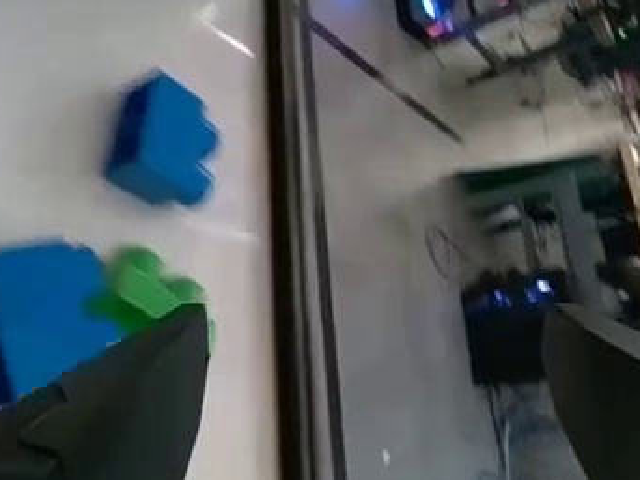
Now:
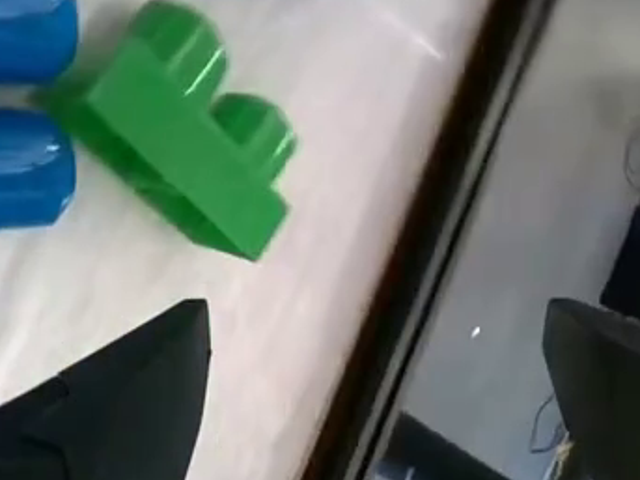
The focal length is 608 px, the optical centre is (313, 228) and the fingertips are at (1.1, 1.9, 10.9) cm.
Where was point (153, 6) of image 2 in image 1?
[123, 249]
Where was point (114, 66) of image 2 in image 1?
[124, 278]
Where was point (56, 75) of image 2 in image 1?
[103, 290]
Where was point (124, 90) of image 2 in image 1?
[134, 287]
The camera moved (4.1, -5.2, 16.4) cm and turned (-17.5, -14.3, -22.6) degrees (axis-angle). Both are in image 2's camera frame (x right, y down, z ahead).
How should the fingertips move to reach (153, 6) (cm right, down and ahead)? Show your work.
Match in image 1: (123, 249)
Lens distortion: small
Without the rotation = (123, 249) rotated by (17.5, 14.3, 22.6) degrees = (316, 19)
Shift in x = 316 - 153 = 163 px
Pixels from centre = 316 - 313 = 3 px
Depth = (focal length * move right - pixels from centre * move ahead) / shift = (608 * 4.1 - 3 * 16.4) / 163 = (2492.8 - 49.2) / 163 = 2443.6 / 163 = 15.0 cm
Right of the camera = (x - centre x) * depth / focal length = (153 - 313) * 15.0 / 608 = -3.9 cm
Down from the camera = (y - centre y) * depth / focal length = (6 - 228) * 15.0 / 608 = -5.5 cm
Offset = (right, down, depth) - fingertips = (-3.9, -5.5, 15.0) - (1.1, 1.9, 10.9) = (-5.0, -7.4, 4.1) cm
Would the fingertips close on that exact spot? no
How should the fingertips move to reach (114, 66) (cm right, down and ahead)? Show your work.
Match in image 1: (124, 278)
Lens distortion: small
Without the rotation = (124, 278) rotated by (17.5, 14.3, 22.6) degrees = (307, 48)
Shift in x = 307 - 114 = 193 px
Pixels from centre = 307 - 313 = -6 px
Depth = (focal length * move right - pixels from centre * move ahead) / shift = (608 * 4.1 - (-6) * 16.4) / 193 = (2492.8 - (-98.4)) / 193 = 2591.2 / 193 = 13.4 cm
Right of the camera = (x - centre x) * depth / focal length = (114 - 313) * 13.4 / 608 = -4.4 cm
Down from the camera = (y - centre y) * depth / focal length = (66 - 228) * 13.4 / 608 = -3.6 cm
Offset = (right, down, depth) - fingertips = (-4.4, -3.6, 13.4) - (1.1, 1.9, 10.9) = (-5.5, -5.5, 2.5) cm
Would the fingertips close on that exact spot? no
